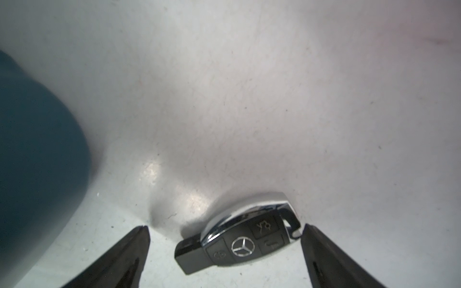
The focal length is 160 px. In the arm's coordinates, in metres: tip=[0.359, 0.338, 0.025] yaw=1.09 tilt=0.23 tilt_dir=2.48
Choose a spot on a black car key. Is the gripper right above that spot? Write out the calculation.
Black car key: at (258, 226)
Where the gripper would land: (225, 236)
Offset right in the image ≈ 0.018 m
Offset up in the image ≈ 0.008 m
Image right, in the arm's axes = (cos(yaw), sin(yaw)) = (cos(1.09), sin(1.09)) = (0.462, 0.887)
Image up, in the arm's axes = (-sin(yaw), cos(yaw)) = (-0.887, 0.462)
Move = offset right × image right + offset up × image up = 0.018 × (0.462, 0.887) + 0.008 × (-0.887, 0.462) = (0.001, 0.020) m
New position = tip + move = (0.359, 0.338) + (0.001, 0.020) = (0.360, 0.358) m
Length of the move = √(0.001² + 0.020²) = 0.02002 m
Lined up (within 0.02 m)? 0.02002 ≥ 0.02, so no
